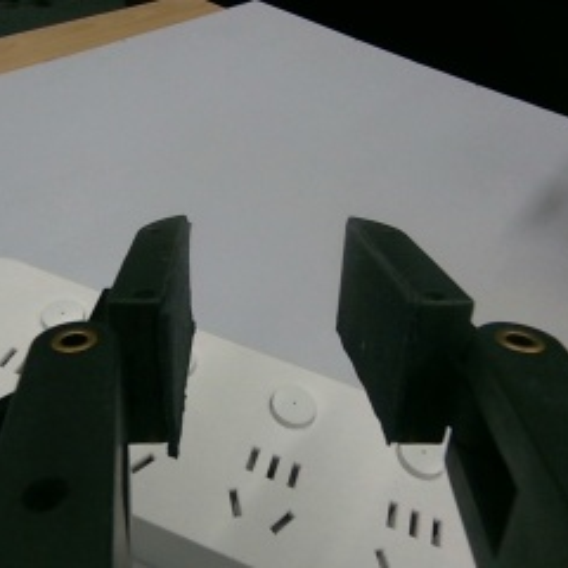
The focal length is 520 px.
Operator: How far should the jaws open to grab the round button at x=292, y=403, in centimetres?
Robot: 1.5 centimetres
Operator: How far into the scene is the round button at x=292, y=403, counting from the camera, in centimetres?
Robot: 16.7 centimetres
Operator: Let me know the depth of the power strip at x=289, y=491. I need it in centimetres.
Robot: 14.8 centimetres
